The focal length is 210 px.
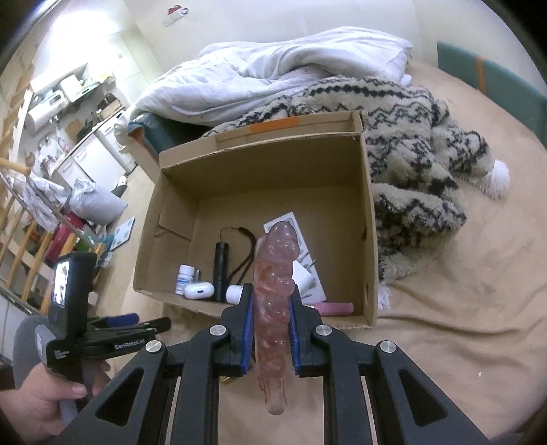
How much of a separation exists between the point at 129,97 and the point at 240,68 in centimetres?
268.8

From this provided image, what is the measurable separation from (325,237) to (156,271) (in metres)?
0.245

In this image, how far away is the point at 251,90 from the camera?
0.497m

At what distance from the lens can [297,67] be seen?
524 millimetres

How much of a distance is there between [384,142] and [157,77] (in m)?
3.951

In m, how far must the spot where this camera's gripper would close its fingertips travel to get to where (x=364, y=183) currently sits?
0.135

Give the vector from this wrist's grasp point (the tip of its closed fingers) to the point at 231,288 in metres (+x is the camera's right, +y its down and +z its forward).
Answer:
(-0.055, 0.031, 0.141)

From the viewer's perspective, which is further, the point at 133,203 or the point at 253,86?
the point at 133,203

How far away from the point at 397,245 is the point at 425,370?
16.0 centimetres

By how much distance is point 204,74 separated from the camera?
57.9cm

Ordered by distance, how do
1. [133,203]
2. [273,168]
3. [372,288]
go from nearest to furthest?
[372,288], [273,168], [133,203]

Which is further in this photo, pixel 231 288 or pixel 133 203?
pixel 133 203

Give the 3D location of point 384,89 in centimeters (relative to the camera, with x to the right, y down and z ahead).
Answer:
(23.9, -31.4, 31.6)

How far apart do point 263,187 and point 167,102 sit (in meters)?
0.433

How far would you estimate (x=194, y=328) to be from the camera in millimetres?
271

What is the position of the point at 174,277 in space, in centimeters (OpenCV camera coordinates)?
(-15.6, 6.4, 30.7)

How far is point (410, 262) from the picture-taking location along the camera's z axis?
219 millimetres

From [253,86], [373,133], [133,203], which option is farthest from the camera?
[133,203]

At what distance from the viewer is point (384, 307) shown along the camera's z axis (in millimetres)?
212

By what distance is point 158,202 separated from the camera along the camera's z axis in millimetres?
276

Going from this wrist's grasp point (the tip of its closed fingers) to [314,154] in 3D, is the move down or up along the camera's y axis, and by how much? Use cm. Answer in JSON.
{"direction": "up", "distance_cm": 13.2}

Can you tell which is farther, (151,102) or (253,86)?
(253,86)

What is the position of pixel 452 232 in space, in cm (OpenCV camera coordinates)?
(21.7, -0.6, 18.4)

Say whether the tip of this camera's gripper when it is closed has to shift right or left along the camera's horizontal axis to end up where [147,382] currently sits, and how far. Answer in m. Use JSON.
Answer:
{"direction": "left", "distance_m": 0.039}

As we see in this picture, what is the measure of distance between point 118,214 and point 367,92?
2.135 meters

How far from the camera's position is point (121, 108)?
200.0cm

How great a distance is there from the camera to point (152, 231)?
0.875ft
